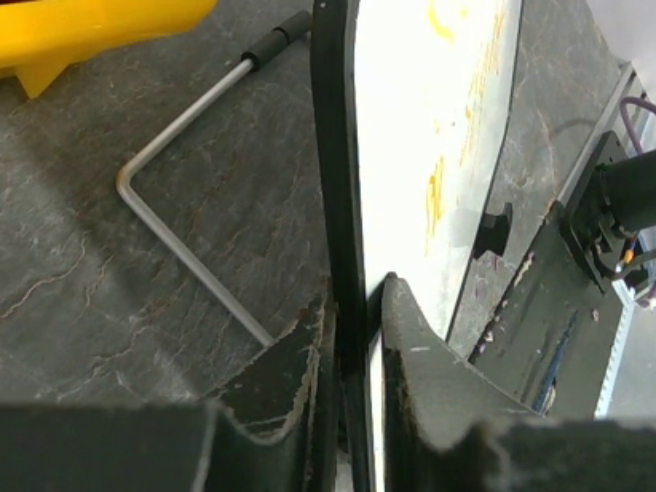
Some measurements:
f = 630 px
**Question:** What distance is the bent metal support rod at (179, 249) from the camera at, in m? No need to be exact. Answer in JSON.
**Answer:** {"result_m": 0.24}

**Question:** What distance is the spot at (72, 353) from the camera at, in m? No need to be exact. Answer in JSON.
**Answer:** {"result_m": 0.20}

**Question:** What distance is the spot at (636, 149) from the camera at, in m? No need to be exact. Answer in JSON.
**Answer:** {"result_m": 0.67}

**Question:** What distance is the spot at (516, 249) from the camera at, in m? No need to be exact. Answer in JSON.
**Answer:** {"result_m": 0.42}

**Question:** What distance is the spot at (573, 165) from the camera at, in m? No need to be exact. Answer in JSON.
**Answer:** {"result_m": 0.53}

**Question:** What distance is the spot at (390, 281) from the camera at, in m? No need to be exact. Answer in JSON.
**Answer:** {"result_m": 0.14}

